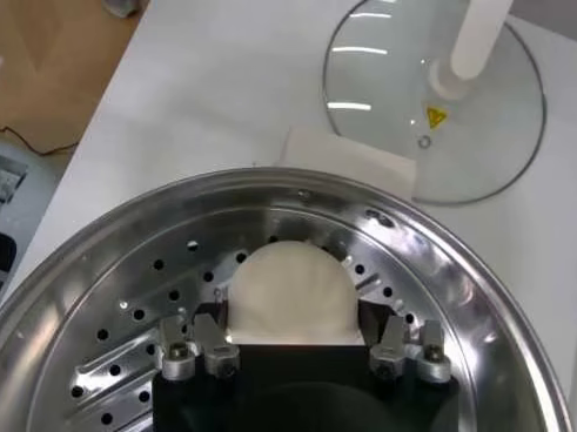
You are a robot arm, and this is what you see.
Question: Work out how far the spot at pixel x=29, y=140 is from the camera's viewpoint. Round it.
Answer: Somewhere near 1.13 m.

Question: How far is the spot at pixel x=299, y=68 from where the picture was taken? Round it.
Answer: Depth: 0.46 m.

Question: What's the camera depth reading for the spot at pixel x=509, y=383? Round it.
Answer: I'd estimate 0.20 m.

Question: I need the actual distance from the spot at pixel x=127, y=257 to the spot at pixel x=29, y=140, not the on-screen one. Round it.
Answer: Estimated: 1.16 m.

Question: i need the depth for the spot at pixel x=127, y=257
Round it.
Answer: Looks like 0.23 m.

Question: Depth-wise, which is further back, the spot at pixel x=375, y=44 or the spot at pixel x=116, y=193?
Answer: The spot at pixel x=375, y=44 is further.

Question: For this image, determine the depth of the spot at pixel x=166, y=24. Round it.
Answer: About 0.45 m.

